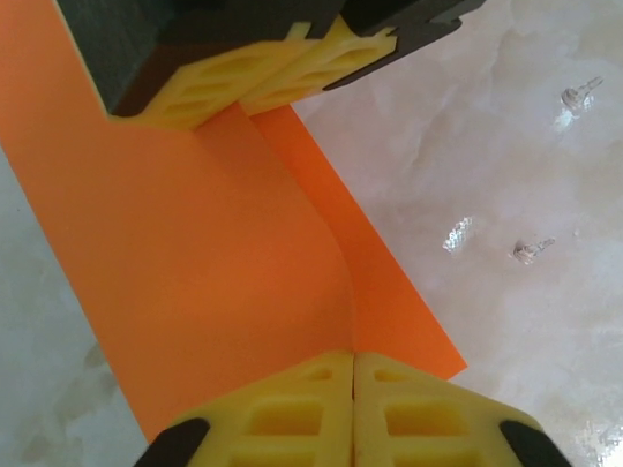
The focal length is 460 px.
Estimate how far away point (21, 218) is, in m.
0.161
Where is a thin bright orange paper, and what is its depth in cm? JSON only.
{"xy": [262, 262], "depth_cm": 11.9}
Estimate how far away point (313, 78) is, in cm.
9.4
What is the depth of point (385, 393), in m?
0.072
